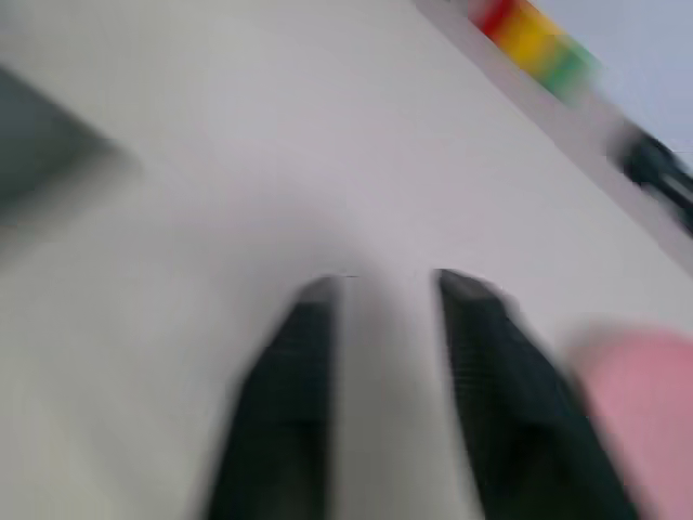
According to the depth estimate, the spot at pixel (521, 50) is 0.46 metres from the camera.
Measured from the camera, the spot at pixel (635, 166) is 0.43 metres away.
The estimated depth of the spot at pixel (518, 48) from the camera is 0.46 metres.
